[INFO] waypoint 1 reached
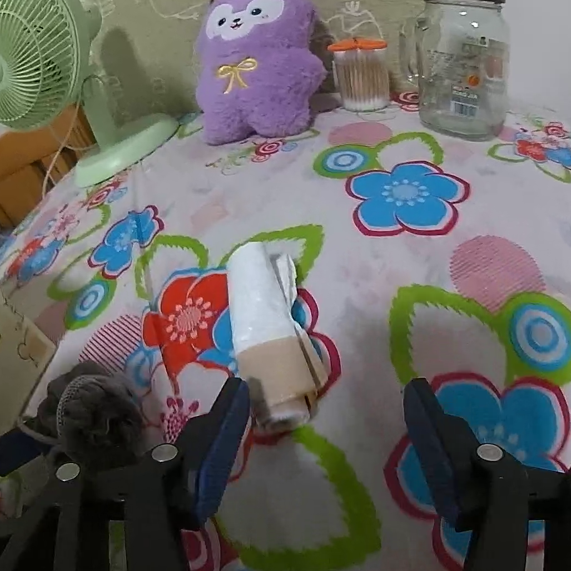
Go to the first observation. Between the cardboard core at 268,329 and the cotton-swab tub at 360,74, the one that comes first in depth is the cardboard core.
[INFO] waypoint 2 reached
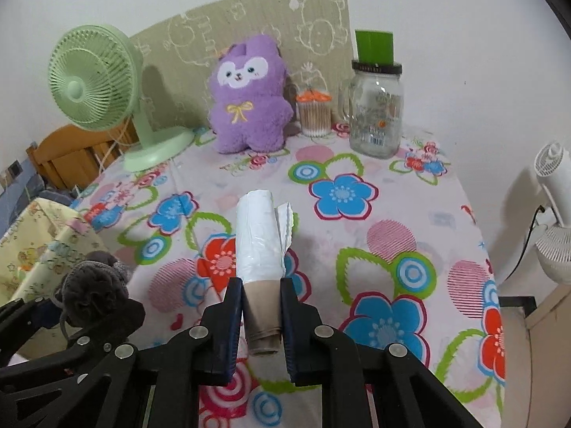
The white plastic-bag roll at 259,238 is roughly 2.5 centimeters across.
